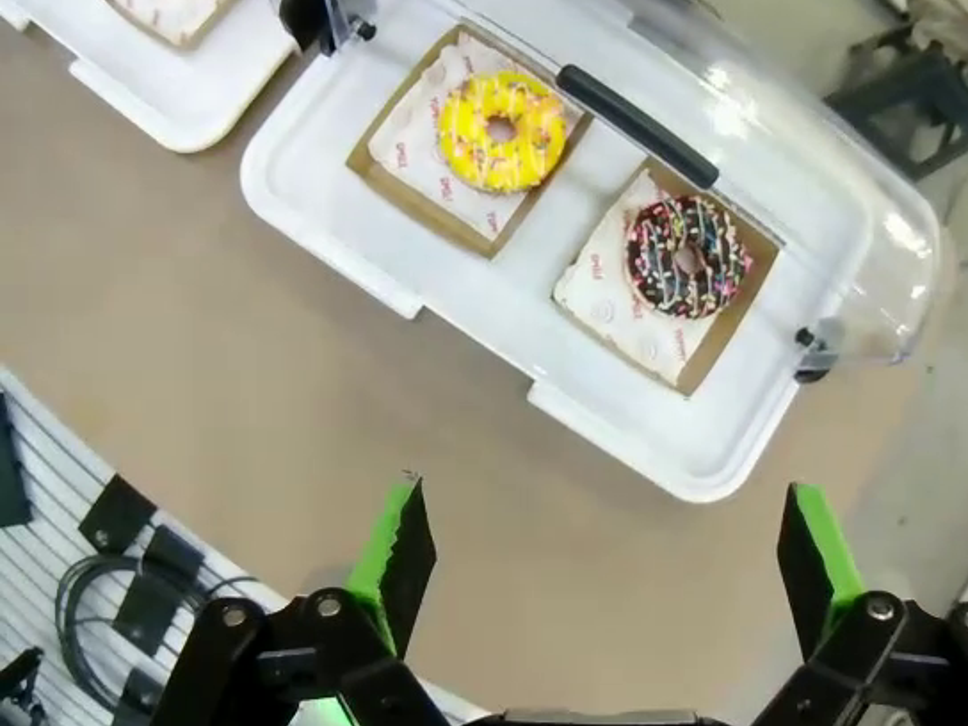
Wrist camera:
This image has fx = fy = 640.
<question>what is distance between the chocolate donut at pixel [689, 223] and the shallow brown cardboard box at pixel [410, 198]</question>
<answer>21 cm.</answer>
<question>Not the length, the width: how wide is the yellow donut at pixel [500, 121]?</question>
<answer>9 cm.</answer>
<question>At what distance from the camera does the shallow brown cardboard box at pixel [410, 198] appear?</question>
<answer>46 cm.</answer>
